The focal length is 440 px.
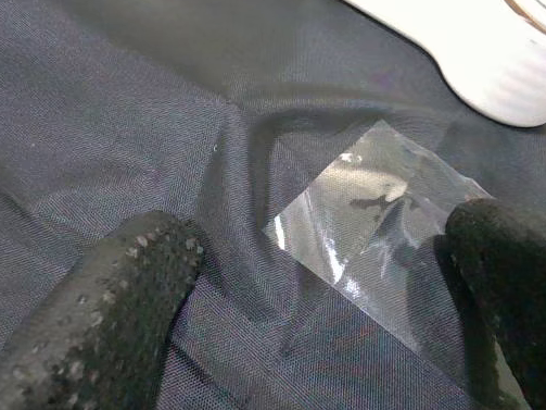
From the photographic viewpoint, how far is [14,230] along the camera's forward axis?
9.7 cm

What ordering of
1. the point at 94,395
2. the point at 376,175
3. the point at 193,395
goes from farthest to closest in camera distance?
the point at 376,175 > the point at 193,395 > the point at 94,395

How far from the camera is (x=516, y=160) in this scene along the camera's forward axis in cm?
14.1

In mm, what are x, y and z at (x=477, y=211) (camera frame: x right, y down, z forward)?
(45, 2, 95)

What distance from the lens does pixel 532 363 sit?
2.87 inches

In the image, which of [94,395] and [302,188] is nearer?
[94,395]

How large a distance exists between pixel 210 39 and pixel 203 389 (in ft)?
0.337

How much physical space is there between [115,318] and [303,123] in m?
0.078

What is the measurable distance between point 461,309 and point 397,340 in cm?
1.8

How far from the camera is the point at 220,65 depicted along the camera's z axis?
13.1 centimetres

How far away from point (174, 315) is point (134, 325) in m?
0.018

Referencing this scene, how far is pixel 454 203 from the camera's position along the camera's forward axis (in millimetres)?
119

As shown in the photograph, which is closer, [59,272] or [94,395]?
[94,395]

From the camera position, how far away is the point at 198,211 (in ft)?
0.340

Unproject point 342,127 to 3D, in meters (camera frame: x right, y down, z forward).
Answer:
(0.020, -0.022, 0.127)

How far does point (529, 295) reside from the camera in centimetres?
7.3

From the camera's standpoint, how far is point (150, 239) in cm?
8.0
